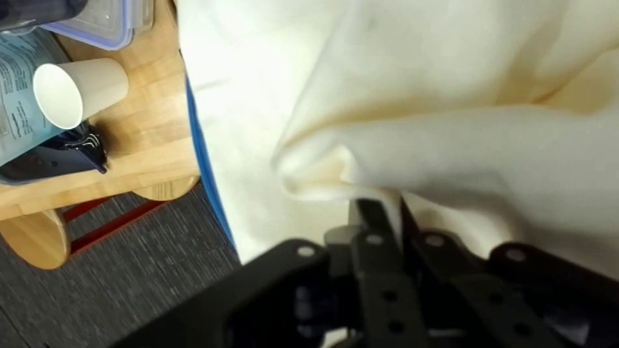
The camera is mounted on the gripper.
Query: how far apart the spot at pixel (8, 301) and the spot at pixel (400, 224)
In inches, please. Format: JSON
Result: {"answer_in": 170.7}
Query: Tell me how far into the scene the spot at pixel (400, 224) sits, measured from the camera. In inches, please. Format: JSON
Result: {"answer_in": 5.5}
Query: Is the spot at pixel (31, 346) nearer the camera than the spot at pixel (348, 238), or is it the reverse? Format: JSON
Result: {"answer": "spot at pixel (348, 238)"}
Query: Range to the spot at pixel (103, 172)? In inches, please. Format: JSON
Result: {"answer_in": 28.2}
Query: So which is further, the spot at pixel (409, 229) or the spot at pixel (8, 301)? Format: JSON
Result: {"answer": "spot at pixel (8, 301)"}
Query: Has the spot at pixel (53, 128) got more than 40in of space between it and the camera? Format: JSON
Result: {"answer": false}
